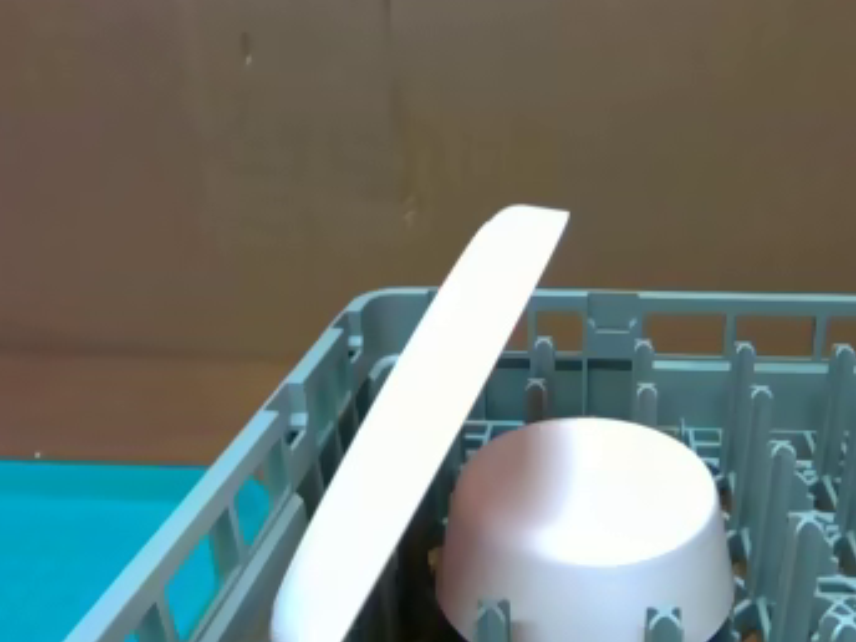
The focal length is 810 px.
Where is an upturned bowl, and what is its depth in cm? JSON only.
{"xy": [583, 538], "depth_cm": 27.0}
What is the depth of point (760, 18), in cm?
51.4
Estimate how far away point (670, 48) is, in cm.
52.6
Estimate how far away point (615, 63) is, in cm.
53.3
